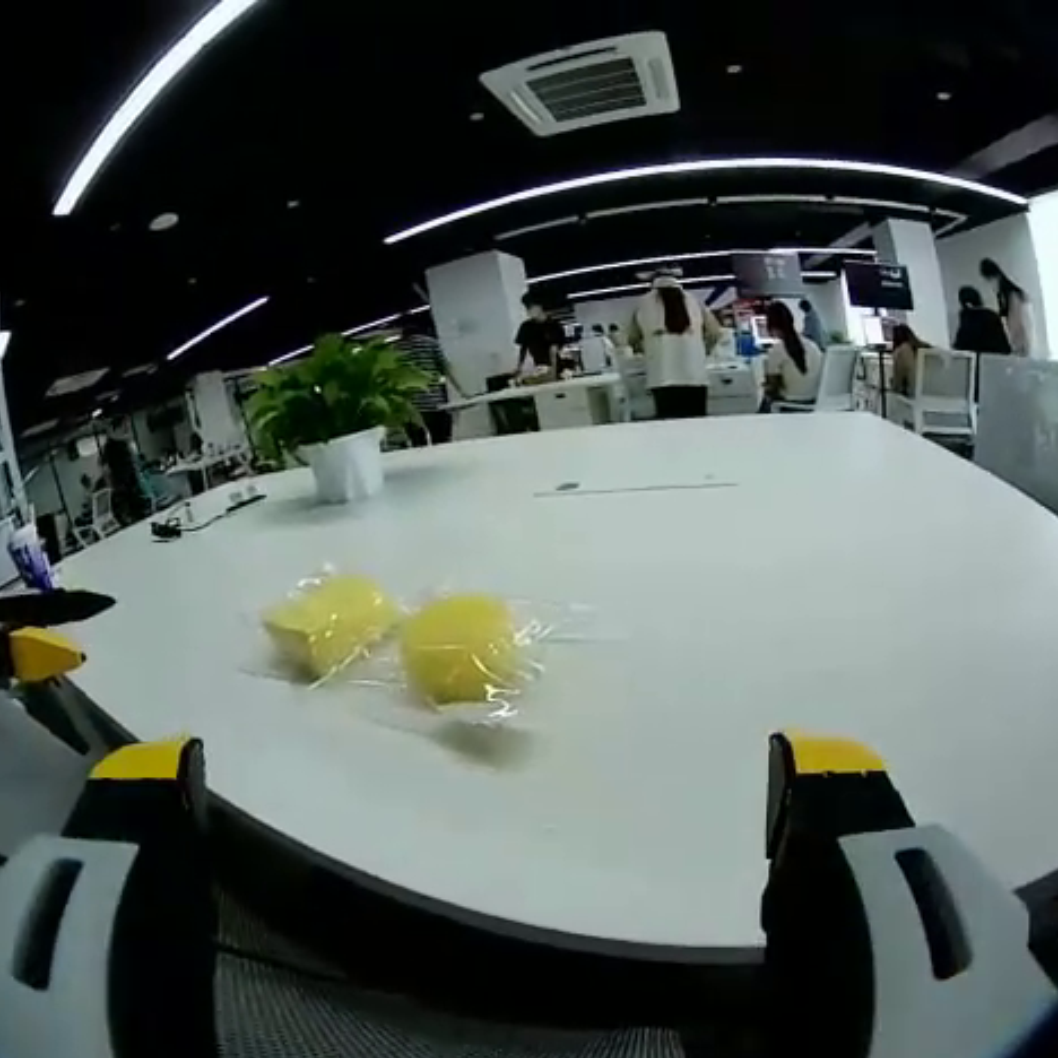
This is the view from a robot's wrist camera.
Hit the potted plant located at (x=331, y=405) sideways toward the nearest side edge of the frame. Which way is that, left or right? left
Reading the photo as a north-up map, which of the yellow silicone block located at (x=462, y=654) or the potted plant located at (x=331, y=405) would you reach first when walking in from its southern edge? the yellow silicone block
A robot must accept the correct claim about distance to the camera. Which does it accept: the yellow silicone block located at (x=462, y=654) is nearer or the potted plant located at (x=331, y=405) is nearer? the yellow silicone block is nearer
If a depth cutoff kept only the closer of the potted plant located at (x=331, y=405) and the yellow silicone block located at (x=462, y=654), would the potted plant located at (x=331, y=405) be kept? no
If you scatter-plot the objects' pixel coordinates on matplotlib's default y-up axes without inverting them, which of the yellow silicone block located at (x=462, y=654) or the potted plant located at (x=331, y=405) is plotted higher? the yellow silicone block
